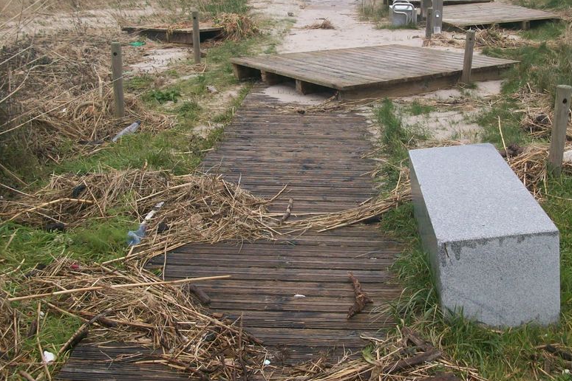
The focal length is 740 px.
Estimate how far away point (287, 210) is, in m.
4.505
